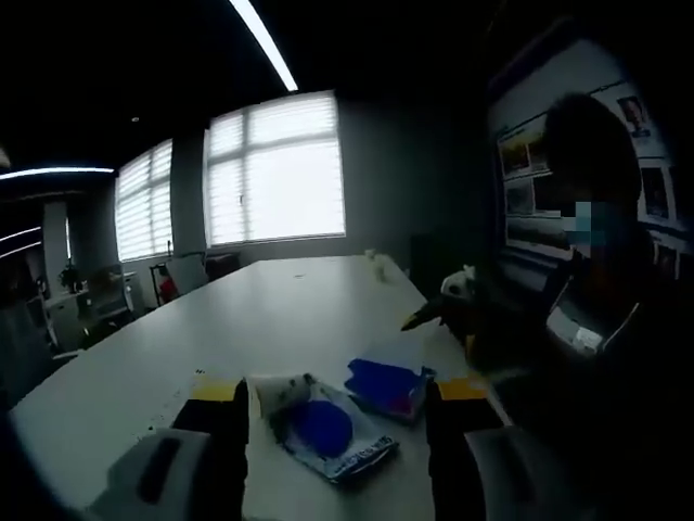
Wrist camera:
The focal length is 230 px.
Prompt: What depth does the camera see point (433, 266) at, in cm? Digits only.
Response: 205.6

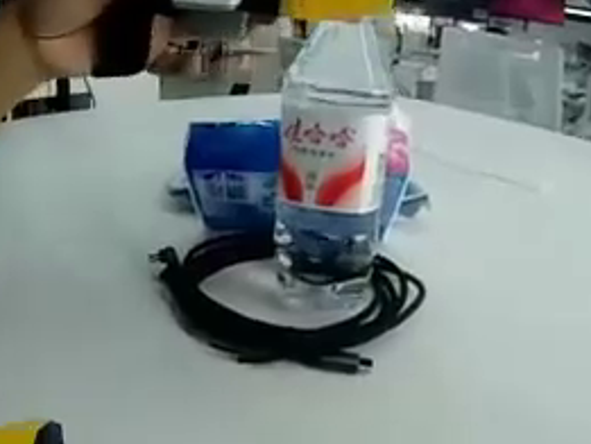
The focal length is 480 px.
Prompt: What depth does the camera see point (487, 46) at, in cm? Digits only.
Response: 154.3

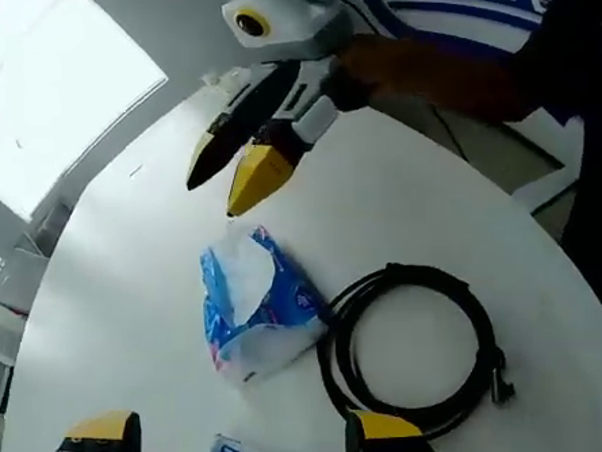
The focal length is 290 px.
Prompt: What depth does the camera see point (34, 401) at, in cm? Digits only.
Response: 32.3

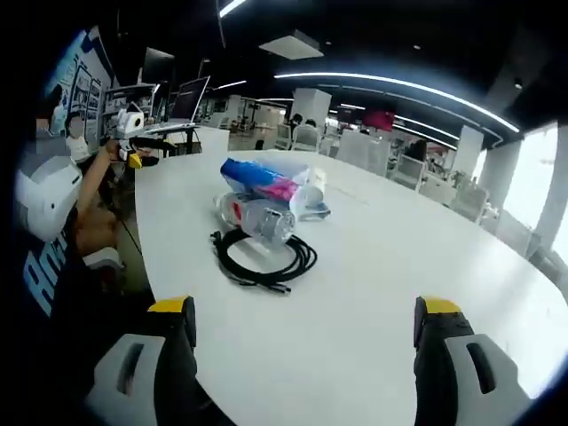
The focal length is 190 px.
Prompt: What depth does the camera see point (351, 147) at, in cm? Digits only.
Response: 158.7

